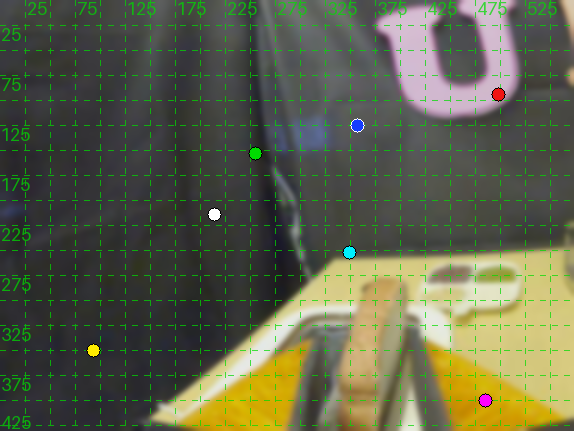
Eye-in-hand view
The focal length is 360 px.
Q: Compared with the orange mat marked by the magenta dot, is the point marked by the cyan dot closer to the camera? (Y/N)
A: N
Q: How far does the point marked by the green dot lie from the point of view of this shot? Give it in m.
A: 0.839 meters
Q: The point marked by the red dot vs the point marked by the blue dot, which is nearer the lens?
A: the point marked by the red dot
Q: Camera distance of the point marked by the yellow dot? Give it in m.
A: 0.529 meters
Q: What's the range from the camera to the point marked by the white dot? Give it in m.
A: 0.751 meters
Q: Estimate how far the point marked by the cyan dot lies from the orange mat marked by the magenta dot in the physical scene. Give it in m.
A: 0.822 meters
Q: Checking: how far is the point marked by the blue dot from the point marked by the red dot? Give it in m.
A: 0.331 meters
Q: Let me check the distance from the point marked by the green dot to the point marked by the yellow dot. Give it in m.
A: 0.593 meters
